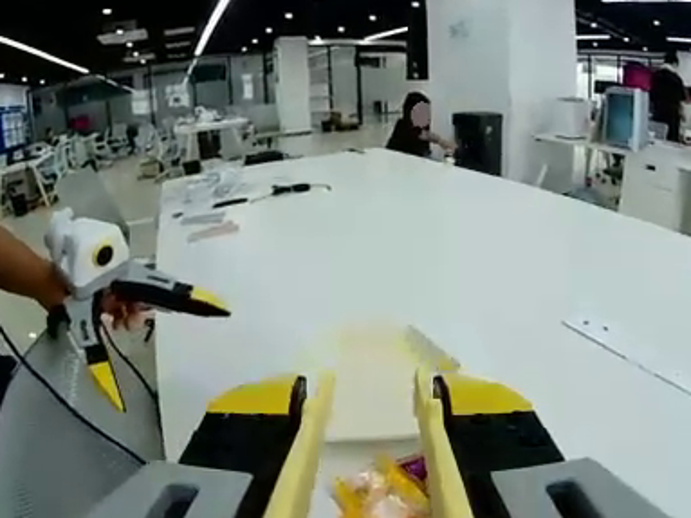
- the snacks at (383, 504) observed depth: 0.288 m
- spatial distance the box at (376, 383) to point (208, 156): 5.571 m
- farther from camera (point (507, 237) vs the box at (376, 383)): point (507, 237)
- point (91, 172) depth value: 1.482 m
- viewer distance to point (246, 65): 5.813 m
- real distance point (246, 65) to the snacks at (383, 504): 6.776 m
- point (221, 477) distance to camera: 0.063 m
